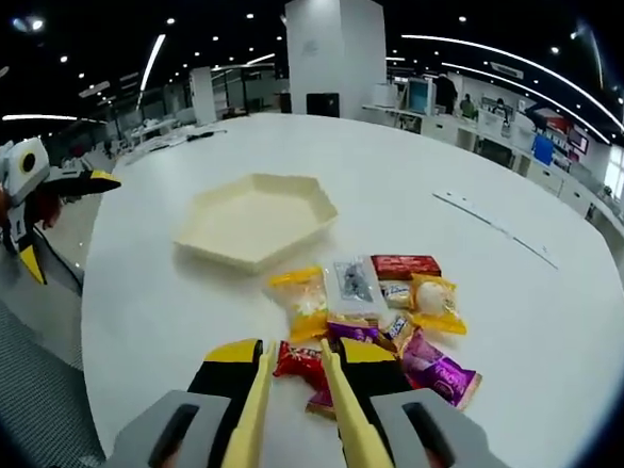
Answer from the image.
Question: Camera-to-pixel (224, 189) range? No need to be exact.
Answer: The depth is 346 mm.

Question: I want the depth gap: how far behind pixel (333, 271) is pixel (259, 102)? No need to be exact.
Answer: 5010 mm.

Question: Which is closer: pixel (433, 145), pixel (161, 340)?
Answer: That's pixel (161, 340).

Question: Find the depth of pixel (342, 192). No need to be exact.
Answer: Looks like 377 mm.

